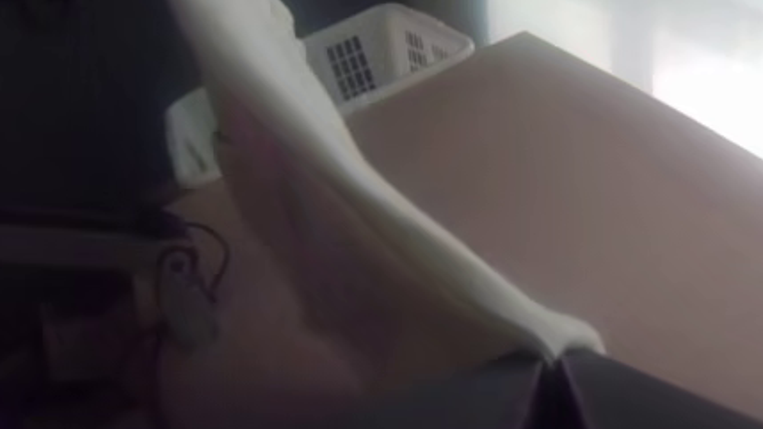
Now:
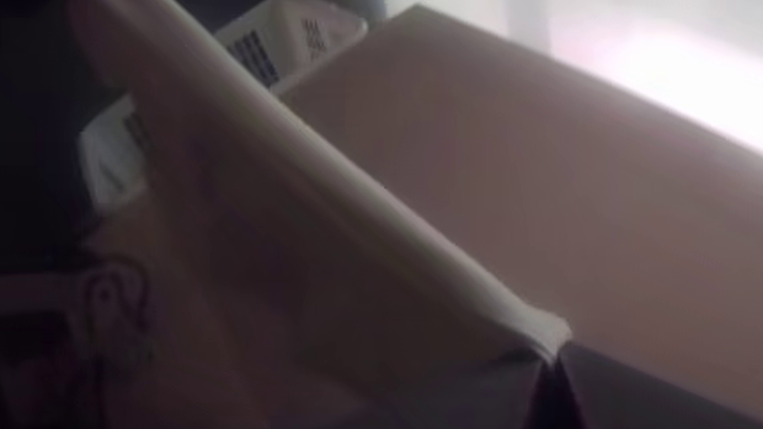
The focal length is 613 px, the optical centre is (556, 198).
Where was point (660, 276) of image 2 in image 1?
[745, 322]
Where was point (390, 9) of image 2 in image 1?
[496, 34]
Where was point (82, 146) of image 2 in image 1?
[169, 120]
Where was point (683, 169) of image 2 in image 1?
out of view
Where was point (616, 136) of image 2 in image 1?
[713, 181]
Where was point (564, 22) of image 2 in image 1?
[669, 66]
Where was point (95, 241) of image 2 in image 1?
[176, 209]
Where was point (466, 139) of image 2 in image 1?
[565, 167]
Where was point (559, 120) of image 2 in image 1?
[658, 159]
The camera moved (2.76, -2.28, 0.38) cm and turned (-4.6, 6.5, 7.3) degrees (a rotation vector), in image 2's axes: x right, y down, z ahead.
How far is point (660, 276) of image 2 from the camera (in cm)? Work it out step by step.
Same point in image 1: (745, 322)
Lens distortion: too large to triangulate
Depth ≈ 58.3 cm
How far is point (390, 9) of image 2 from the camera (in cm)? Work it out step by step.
Same point in image 1: (496, 34)
Lens distortion: too large to triangulate
Depth ≈ 141.1 cm
